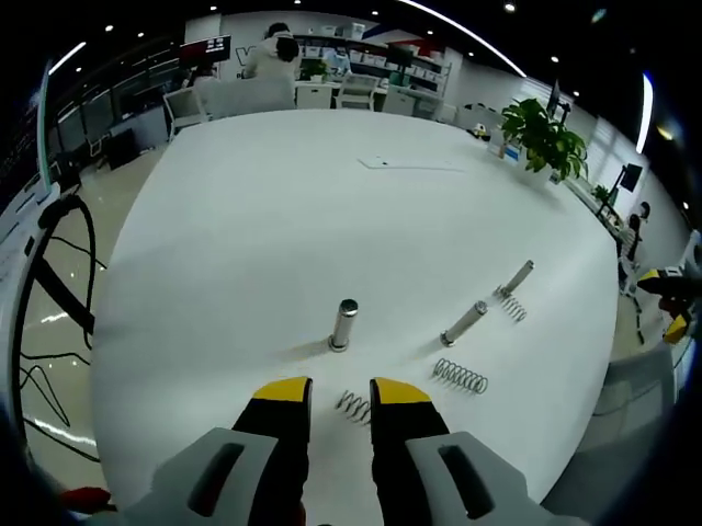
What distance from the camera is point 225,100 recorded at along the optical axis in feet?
2.284

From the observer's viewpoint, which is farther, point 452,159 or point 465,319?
point 452,159

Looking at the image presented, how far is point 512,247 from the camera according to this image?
0.315m

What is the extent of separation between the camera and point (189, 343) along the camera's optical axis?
0.161 m

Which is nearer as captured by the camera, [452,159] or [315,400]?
[315,400]

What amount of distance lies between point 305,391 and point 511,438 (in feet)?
0.677

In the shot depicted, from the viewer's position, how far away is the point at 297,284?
0.217m

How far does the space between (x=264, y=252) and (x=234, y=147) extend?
1.233 ft

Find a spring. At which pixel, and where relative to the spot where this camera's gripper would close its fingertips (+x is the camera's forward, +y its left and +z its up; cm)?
[353,406], offset (3.7, -0.3, -4.0)

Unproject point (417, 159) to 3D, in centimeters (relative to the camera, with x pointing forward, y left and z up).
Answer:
(48.7, -17.3, 27.3)

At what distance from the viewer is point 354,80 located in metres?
2.055

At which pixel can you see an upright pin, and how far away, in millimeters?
(346,324), 147 millimeters

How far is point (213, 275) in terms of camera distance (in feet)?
0.686

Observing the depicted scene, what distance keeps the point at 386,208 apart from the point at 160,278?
0.306 metres

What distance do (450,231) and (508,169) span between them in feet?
2.360

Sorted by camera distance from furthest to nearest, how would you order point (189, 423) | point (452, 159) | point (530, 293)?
1. point (452, 159)
2. point (530, 293)
3. point (189, 423)

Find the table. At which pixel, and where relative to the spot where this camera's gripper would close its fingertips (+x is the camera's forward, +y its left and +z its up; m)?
[241,240], offset (0.130, 0.121, 0.097)

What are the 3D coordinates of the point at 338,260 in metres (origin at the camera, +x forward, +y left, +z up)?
(0.243, 0.007, 0.014)

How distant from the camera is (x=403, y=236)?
0.932 ft

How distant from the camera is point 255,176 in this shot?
1.122ft
